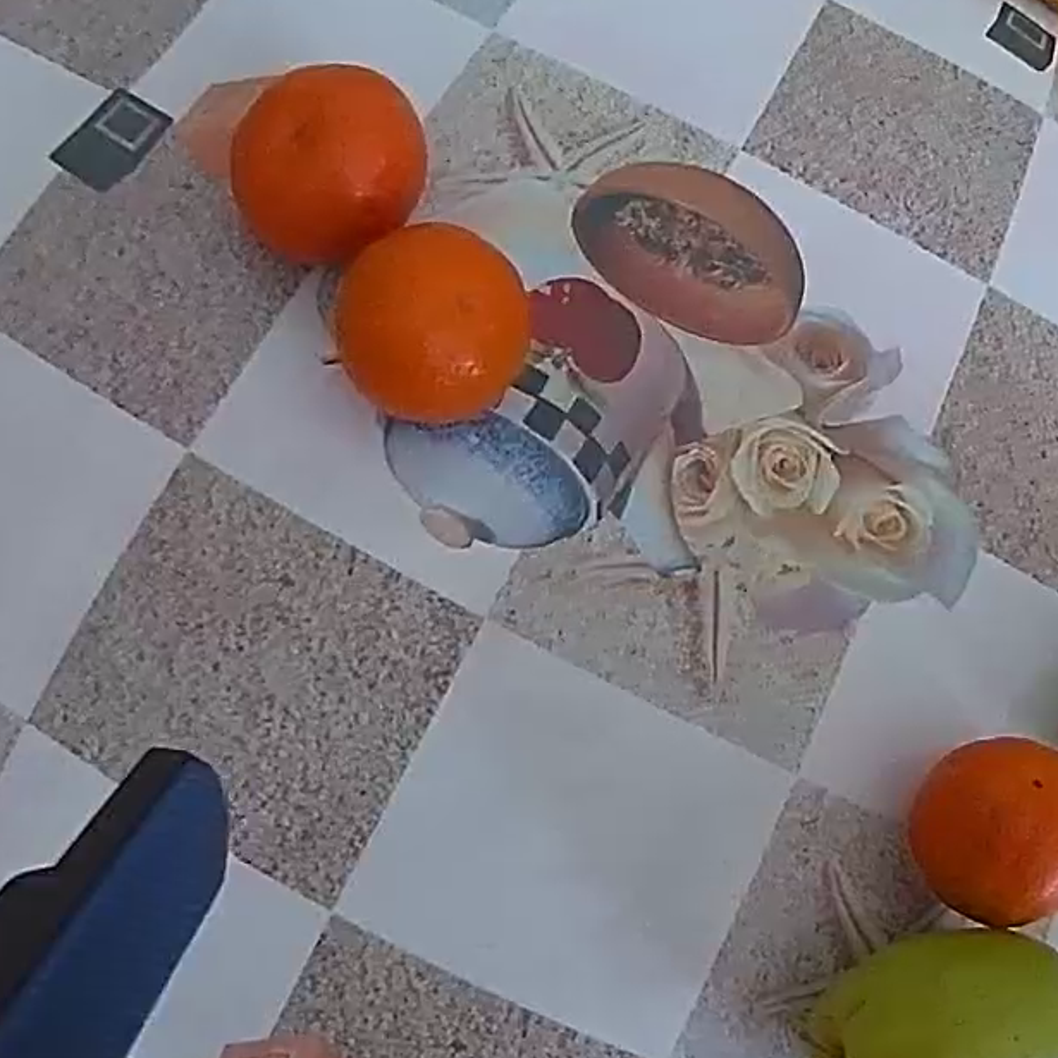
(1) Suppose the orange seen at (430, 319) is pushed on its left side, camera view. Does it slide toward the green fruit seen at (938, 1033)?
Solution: yes
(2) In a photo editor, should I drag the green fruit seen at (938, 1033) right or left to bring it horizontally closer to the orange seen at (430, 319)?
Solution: left
